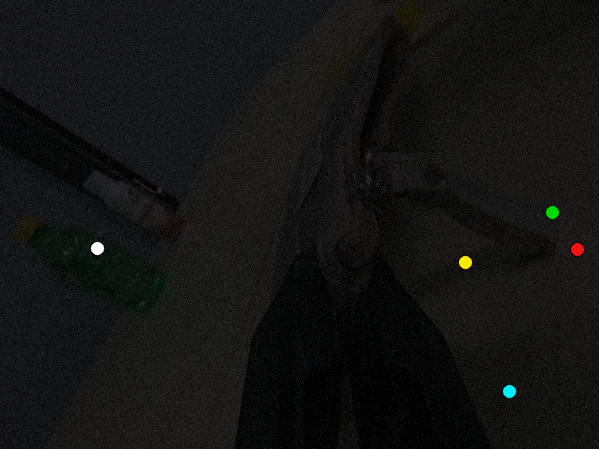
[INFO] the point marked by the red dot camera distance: 99 mm
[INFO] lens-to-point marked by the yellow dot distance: 122 mm
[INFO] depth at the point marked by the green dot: 110 mm
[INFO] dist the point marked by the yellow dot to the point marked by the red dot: 31 mm
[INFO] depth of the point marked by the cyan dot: 89 mm
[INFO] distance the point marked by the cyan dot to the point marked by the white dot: 413 mm
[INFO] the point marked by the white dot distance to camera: 400 mm
